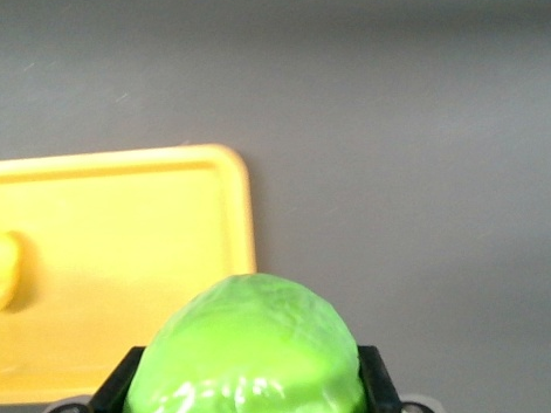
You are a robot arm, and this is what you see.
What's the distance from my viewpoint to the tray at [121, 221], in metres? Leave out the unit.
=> 0.478
